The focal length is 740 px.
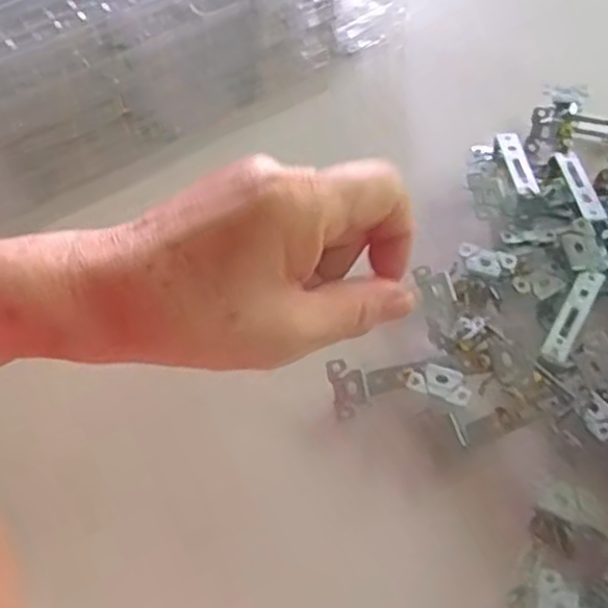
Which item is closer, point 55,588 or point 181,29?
point 55,588

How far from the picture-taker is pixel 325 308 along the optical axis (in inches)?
11.06

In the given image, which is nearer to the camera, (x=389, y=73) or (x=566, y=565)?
(x=566, y=565)

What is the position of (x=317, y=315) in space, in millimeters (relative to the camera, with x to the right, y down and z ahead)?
(5, 4, 279)

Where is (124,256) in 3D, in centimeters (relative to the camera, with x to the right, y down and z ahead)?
(-6.5, -1.7, 26.8)

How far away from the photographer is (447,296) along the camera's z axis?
0.43 metres

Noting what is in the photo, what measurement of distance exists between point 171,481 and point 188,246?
17.4 cm

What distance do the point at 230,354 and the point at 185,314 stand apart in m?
0.03

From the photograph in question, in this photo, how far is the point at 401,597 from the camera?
0.36 m

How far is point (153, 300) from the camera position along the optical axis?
26.2 centimetres

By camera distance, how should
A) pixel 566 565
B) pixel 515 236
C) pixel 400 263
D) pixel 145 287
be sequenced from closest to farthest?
1. pixel 145 287
2. pixel 400 263
3. pixel 566 565
4. pixel 515 236

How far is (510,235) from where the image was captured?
43.8cm

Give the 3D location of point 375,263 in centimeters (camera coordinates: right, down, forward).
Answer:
(3.0, -1.7, 30.8)

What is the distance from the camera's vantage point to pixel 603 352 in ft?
1.20

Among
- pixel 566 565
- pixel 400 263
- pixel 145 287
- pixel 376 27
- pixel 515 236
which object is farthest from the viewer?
pixel 376 27

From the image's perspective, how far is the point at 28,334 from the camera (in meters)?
0.27

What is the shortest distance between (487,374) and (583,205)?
0.12m

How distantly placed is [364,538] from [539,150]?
29.4cm

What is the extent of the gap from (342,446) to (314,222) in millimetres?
166

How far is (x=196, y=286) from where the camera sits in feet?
0.86

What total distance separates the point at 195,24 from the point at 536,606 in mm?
380

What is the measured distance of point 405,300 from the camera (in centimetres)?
30.7
